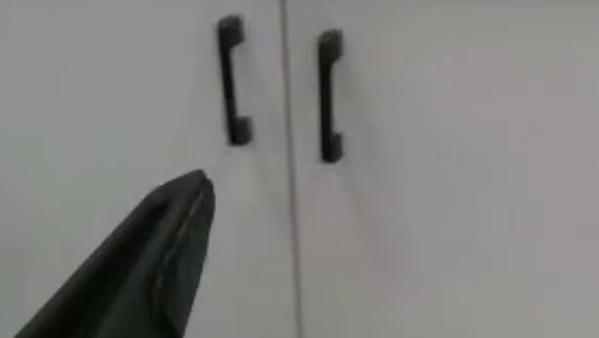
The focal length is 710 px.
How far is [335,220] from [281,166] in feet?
0.20

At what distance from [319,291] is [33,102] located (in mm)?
298

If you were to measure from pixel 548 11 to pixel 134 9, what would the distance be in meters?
0.32

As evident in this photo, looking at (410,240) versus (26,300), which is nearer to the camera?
(410,240)

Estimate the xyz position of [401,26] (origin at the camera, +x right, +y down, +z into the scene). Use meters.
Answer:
(0.073, -0.100, 0.501)

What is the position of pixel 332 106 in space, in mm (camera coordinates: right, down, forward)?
(27, -47, 548)

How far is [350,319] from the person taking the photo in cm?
62.2

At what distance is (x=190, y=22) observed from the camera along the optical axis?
57.0cm

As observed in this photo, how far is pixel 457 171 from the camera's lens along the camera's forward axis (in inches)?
20.67

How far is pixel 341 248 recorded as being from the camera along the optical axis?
0.60 meters

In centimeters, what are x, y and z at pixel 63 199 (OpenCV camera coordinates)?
(-21.3, 3.0, 70.2)

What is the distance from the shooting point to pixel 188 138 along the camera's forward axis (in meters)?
0.61

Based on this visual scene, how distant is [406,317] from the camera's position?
23.52 inches

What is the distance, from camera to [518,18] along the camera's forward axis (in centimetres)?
46.3

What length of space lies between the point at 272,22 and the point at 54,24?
194mm

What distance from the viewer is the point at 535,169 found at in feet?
1.63

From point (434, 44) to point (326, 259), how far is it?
213 mm

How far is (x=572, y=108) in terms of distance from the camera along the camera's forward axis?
0.47 m

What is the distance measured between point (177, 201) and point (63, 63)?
1.807 feet

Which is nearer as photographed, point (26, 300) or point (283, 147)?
point (283, 147)

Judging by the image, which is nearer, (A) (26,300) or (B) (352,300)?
(B) (352,300)
